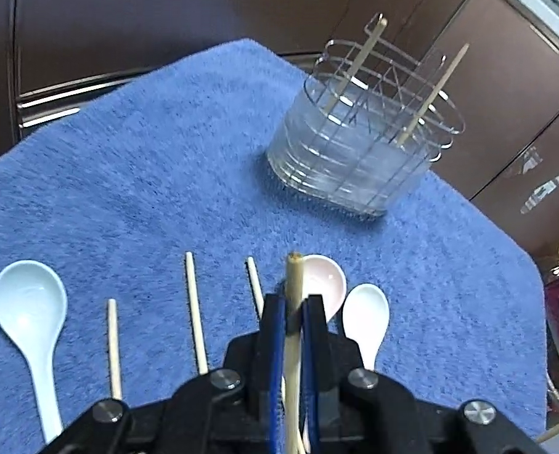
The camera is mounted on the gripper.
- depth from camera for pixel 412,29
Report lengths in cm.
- 85.3cm.
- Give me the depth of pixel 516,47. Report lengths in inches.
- 34.3in.
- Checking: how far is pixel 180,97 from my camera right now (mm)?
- 371mm.
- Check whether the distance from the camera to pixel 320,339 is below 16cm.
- Yes.
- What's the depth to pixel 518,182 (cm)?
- 103.7cm.
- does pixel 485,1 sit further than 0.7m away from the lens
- Yes.
